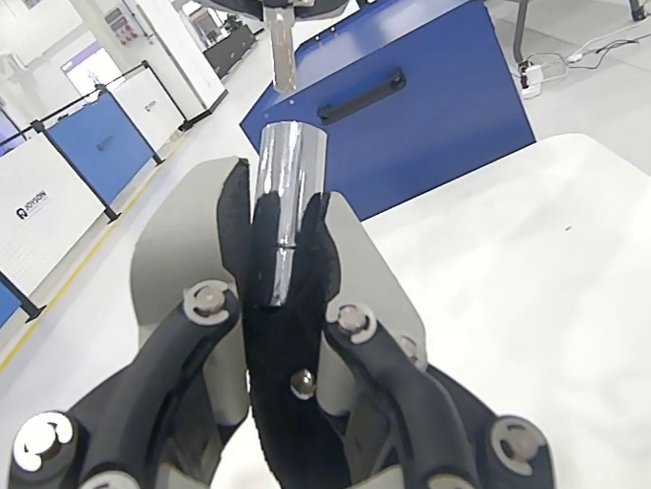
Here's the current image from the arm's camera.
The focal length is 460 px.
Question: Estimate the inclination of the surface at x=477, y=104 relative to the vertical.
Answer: approximately 3 deg

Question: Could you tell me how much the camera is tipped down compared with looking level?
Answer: approximately 27 deg

